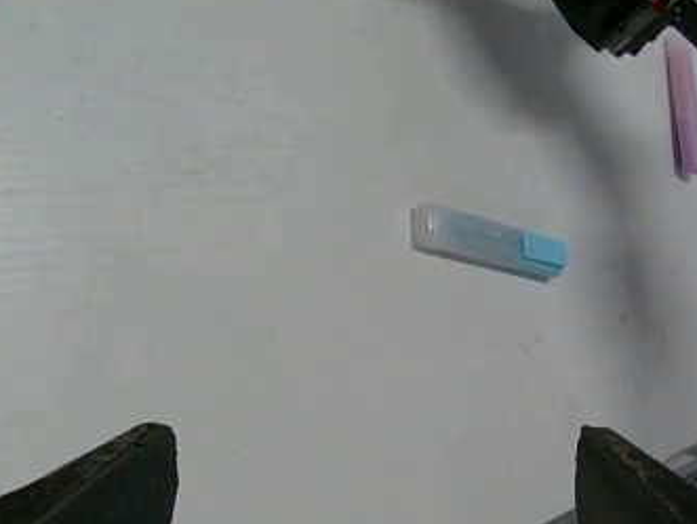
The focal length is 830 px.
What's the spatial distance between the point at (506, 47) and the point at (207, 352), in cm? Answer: 29.0 centimetres.
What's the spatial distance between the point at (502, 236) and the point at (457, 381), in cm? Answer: 8.7 centimetres.
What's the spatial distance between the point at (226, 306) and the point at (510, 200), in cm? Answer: 21.2 centimetres.
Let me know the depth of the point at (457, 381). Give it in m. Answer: 0.438 metres.
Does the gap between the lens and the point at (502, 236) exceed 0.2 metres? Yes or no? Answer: Yes.
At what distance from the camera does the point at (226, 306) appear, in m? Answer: 0.355 metres.
